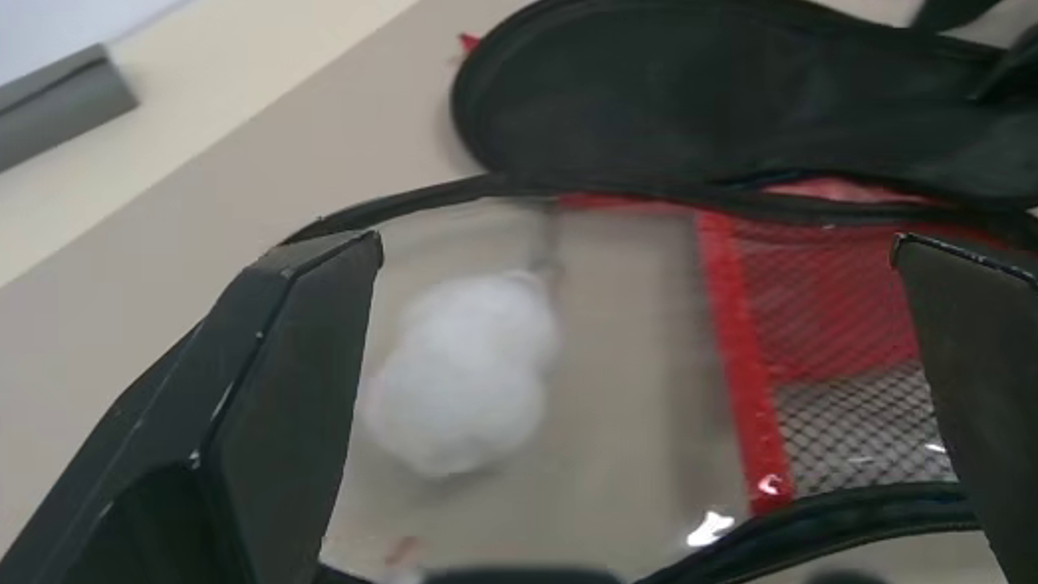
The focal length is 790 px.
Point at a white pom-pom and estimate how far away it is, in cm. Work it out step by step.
Position in the image: (453, 400)
Edges: (402, 333), (542, 411)
Apparent size = √((542 - 402)² + (411 - 333)²) = 160 px
True size ≈ 4.9 cm
Depth = focal length · true size / apparent size = 790 · 4.9 / 160 = 24.2 cm
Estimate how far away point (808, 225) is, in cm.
26.4
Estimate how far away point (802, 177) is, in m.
0.280
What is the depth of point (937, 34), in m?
0.340
